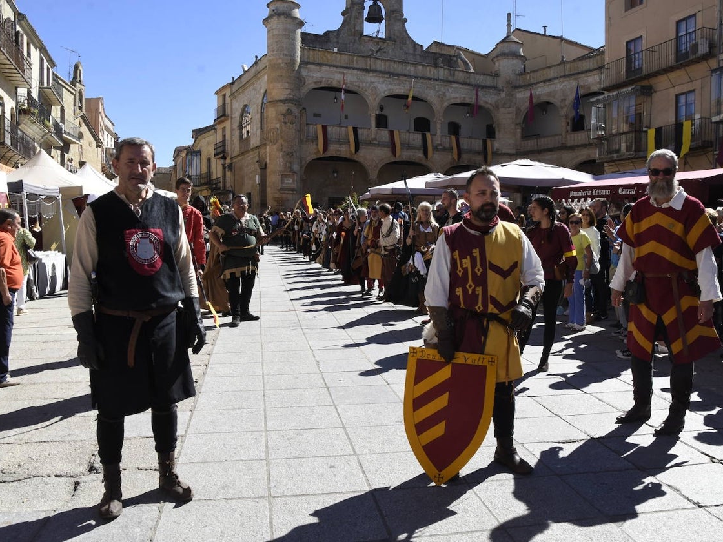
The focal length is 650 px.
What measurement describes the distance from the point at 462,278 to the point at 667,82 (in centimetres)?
2647

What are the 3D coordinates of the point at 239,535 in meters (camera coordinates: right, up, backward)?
(-0.57, -1.24, -3.01)

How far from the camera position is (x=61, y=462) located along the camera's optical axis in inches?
155

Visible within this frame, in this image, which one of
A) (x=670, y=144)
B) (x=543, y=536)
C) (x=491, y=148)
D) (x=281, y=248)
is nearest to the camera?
(x=543, y=536)

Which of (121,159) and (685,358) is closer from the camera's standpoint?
(121,159)

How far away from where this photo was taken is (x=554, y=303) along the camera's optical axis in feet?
20.7

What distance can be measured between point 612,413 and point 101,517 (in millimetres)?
3640

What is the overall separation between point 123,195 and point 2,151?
953 inches

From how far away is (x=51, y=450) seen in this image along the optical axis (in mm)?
4142

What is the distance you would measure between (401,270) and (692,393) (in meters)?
5.12

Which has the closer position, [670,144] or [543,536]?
[543,536]

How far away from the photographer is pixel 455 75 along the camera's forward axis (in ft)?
128

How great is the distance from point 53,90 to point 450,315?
39.9m

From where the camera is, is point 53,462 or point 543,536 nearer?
point 543,536

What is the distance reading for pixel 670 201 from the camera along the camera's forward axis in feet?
14.5

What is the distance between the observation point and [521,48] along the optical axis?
40.3 meters

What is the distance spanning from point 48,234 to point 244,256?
9.38 m

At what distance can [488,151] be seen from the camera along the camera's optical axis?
130ft

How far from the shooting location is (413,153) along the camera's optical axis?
3785 centimetres

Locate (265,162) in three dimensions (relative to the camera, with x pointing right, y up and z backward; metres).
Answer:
(-5.42, 6.12, -36.57)

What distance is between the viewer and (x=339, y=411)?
195 inches

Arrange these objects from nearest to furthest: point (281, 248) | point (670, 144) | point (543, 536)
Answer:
point (543, 536) < point (670, 144) < point (281, 248)

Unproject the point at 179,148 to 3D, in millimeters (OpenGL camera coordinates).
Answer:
(-20105, 13487, -71156)
